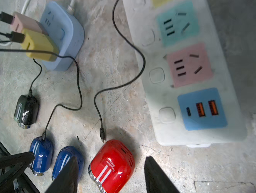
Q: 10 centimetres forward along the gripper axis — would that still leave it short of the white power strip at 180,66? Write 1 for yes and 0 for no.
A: 0
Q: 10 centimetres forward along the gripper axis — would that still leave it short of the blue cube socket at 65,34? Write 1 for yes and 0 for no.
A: 1
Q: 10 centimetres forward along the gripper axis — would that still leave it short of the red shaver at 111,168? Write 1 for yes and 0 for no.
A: 0
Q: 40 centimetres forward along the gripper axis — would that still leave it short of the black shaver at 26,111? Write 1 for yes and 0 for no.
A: 0
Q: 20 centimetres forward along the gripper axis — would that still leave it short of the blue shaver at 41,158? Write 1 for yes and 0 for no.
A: 0
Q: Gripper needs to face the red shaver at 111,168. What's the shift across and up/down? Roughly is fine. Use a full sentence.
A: Pointing the fingers straight at the red shaver at 111,168 calls for a shift of 0 centimetres right and 8 centimetres down.
